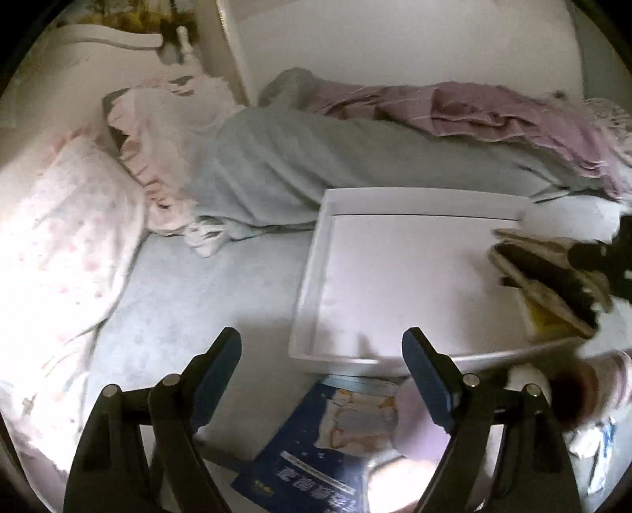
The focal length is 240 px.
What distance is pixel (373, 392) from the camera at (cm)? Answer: 16.0
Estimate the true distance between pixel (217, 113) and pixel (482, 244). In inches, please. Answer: 35.5
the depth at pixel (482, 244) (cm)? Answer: 22.8
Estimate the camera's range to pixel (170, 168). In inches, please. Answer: 19.2
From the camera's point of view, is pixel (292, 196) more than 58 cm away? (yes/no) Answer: no
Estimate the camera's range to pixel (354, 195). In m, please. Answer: 0.267
